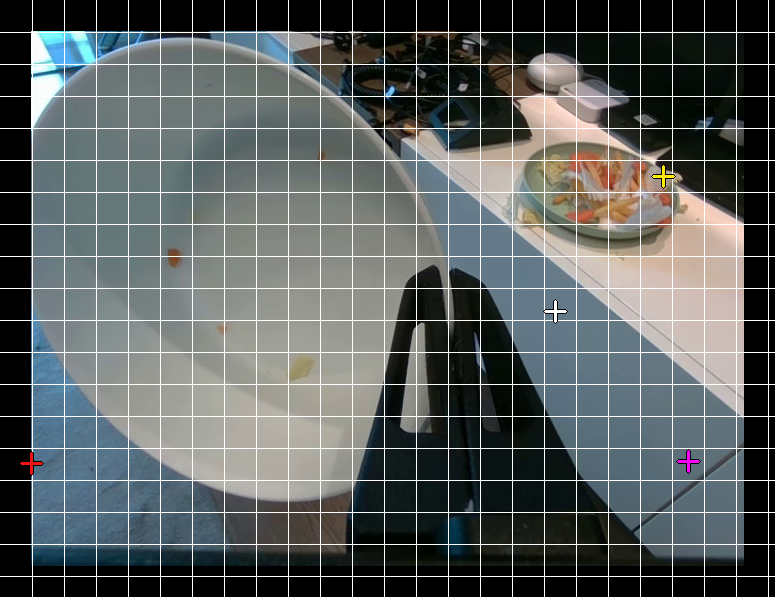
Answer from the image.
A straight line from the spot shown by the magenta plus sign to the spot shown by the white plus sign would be 0.216 metres long.
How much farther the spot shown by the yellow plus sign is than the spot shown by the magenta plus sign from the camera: 0.127 metres.
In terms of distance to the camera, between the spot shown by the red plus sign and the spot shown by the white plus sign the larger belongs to the spot shown by the red plus sign.
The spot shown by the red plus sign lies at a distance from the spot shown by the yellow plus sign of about 1.078 metres.
